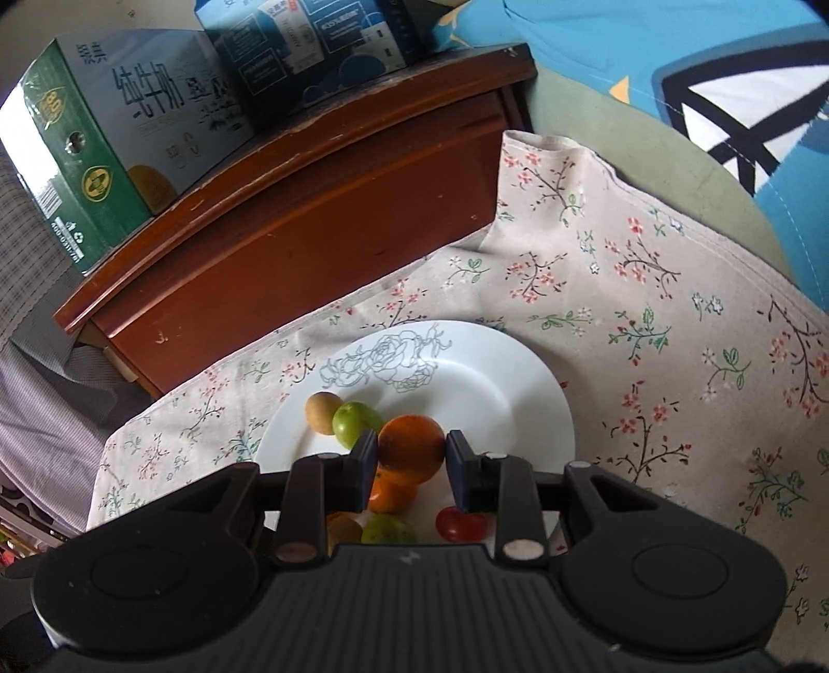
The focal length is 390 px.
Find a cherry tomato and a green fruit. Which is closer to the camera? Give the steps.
Cherry tomato: pixel (456, 526), depth ≈ 16.7 cm
Green fruit: pixel (352, 419), depth ≈ 22.1 cm
Depths: 16.7 < 22.1
Closer: cherry tomato
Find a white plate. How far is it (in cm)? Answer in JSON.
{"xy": [465, 375], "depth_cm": 24.5}
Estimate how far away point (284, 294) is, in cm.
33.3
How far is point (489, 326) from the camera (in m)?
0.269
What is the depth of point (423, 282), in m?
0.329
